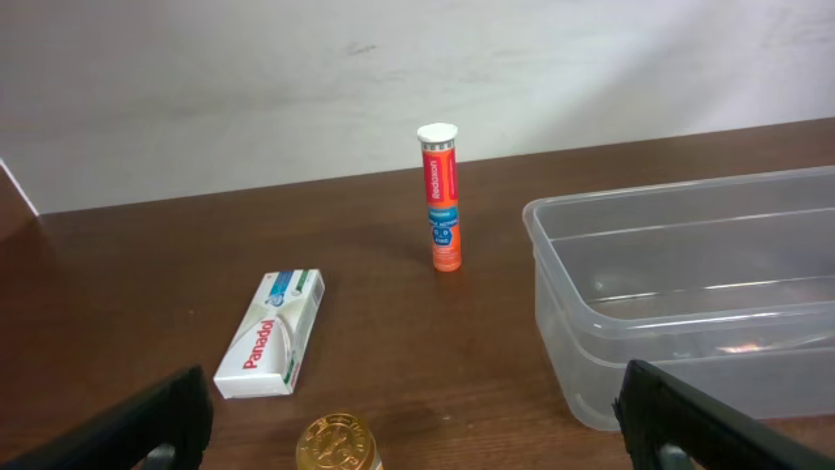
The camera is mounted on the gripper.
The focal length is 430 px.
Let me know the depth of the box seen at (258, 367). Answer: 0.295 m
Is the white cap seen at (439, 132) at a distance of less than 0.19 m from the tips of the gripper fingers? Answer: No
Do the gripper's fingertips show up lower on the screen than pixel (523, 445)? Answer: No
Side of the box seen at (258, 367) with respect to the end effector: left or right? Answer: Left
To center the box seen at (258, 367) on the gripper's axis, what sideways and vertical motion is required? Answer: Left by 0.111 m, down by 0.140 m
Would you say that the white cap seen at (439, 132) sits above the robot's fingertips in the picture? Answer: Yes
